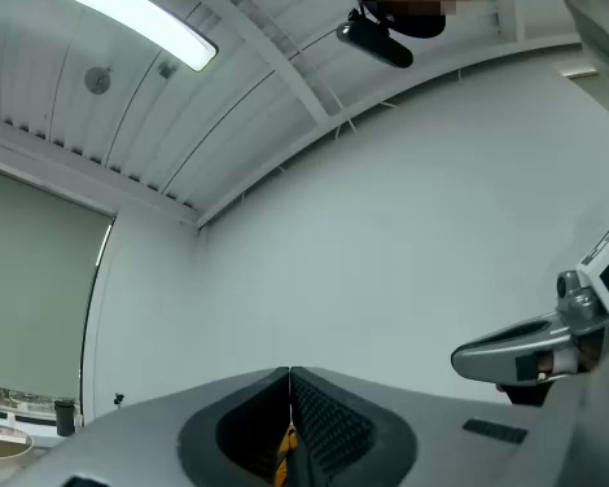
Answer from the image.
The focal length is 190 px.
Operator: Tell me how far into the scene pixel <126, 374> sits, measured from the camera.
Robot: 3 feet
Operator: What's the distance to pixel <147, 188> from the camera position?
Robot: 6 feet
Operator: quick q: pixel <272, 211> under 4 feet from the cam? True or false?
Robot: false
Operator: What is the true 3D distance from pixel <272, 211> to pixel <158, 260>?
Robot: 4 feet
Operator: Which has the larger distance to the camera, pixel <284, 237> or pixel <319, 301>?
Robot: pixel <284, 237>
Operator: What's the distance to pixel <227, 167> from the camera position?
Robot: 6 feet
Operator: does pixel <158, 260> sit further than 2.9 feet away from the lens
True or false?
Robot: true
